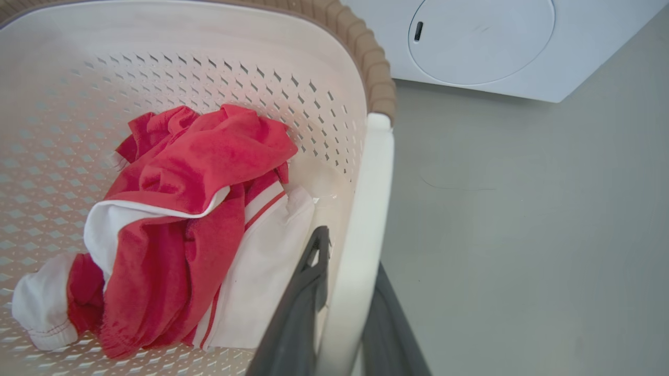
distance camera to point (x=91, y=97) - 19.4 centimeters
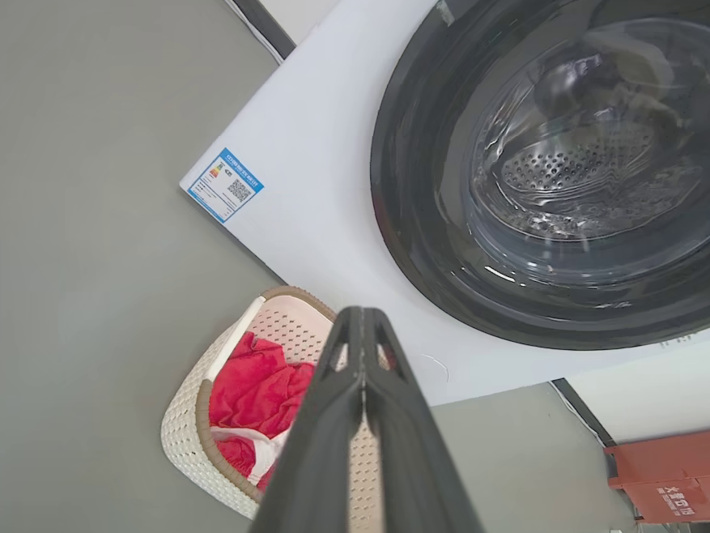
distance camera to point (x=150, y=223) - 59.8 centimeters
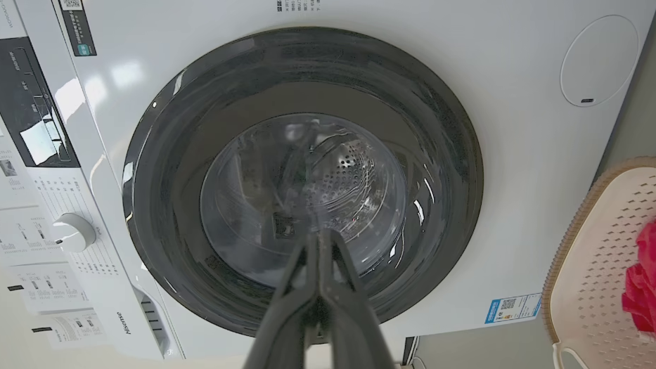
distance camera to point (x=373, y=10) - 40.8 centimeters
